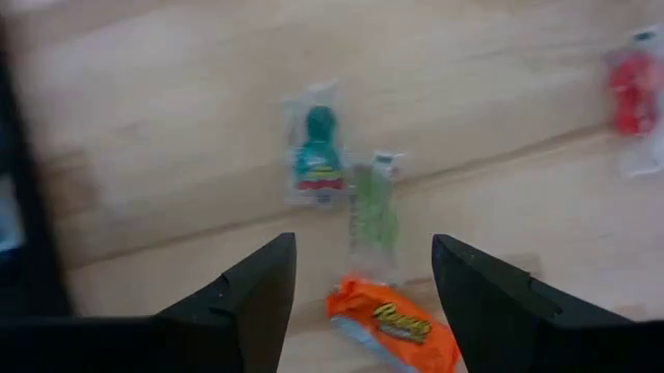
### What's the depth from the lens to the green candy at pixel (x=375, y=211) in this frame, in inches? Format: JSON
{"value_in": 7.7}

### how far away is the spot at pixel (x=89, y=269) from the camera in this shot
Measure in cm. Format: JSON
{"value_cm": 21.2}

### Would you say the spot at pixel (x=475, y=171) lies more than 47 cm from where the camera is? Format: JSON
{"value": false}

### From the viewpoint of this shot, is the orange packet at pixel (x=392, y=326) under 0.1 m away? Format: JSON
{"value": false}

